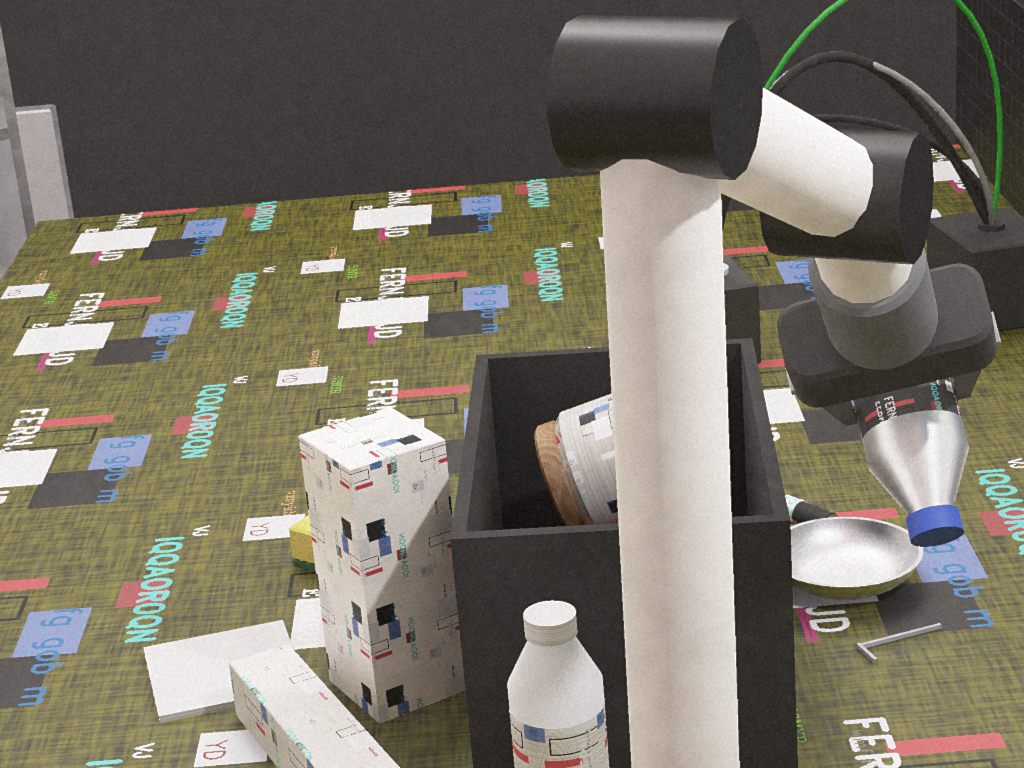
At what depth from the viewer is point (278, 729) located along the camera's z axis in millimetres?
1283

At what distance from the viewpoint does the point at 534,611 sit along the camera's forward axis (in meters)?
1.167

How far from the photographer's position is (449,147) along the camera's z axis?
411.8 centimetres

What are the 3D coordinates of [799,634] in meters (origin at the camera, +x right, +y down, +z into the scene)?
(0.199, 0.173, 1.413)

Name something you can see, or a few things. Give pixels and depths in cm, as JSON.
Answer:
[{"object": "bottle", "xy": [556, 695], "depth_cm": 115.5}, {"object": "box", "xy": [384, 561], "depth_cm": 131.2}]

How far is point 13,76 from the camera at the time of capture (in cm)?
413.9

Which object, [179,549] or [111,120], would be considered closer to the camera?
[179,549]

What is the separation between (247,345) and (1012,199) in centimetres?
85.7

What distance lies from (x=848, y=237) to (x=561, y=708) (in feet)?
1.205

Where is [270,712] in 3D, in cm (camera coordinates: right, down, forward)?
(-15.2, 20.7, 129.2)

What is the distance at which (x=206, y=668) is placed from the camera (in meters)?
1.424

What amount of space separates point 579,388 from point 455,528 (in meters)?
0.287

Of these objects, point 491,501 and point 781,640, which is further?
point 491,501

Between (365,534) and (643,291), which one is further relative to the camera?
(365,534)

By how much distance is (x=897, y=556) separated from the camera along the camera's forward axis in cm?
148.6

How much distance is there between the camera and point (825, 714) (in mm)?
1315

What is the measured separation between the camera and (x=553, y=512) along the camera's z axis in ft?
4.993

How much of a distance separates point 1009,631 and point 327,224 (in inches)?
47.09
